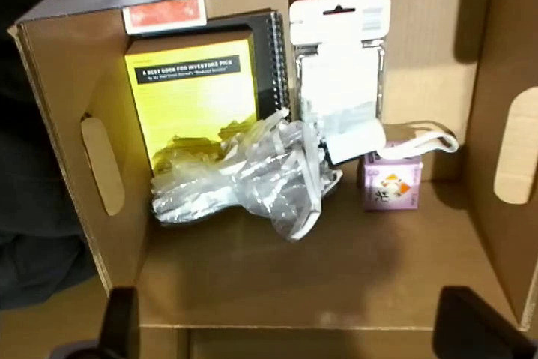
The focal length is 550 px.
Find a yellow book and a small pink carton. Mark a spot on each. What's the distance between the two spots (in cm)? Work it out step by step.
Yellow book: pixel (189, 70), depth ≈ 62.1 cm
Small pink carton: pixel (393, 175), depth ≈ 63.7 cm
Difference across the image ≈ 26.2 cm
Depth difference = 63.7 − 62.1 = 1.6 cm
Total distance = √(difference across the image² + depth difference²) = √(26.2² + 1.6²) = 26.2 cm
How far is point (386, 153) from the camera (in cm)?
63.6
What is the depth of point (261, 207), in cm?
63.9
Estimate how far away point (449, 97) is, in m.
0.632
